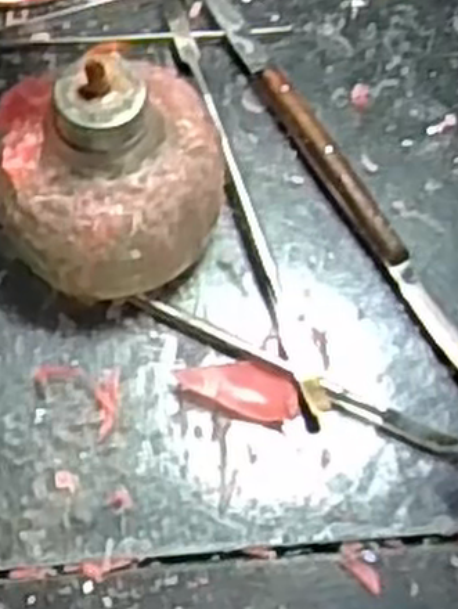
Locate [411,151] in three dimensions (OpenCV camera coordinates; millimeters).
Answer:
(66, -56, 402)

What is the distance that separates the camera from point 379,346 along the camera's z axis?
0.37 m

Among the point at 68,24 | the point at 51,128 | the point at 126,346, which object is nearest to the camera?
the point at 51,128

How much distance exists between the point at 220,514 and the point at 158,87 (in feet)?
0.45

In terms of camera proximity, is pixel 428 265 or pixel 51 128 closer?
pixel 51 128

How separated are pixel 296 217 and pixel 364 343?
5.2 cm

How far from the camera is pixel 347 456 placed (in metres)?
0.36

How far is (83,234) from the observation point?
33.2 centimetres

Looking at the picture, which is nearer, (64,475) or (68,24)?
(64,475)

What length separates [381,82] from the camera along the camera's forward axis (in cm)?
41.1

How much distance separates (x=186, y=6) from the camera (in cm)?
41.8

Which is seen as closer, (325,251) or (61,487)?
(61,487)

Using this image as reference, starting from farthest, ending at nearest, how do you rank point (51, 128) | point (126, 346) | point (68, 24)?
1. point (68, 24)
2. point (126, 346)
3. point (51, 128)

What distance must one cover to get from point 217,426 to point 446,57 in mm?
170

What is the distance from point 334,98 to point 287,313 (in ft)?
0.29

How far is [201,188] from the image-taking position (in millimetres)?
342

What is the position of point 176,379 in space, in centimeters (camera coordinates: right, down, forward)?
(-1.7, 2.4, 36.1)

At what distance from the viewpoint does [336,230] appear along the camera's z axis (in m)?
0.39

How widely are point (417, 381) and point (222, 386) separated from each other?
0.206ft

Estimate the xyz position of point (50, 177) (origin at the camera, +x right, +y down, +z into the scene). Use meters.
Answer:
(-0.055, -0.039, 0.332)

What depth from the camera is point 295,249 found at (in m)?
0.39

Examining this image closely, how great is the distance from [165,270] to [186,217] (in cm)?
1.9

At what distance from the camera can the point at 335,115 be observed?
0.41 metres
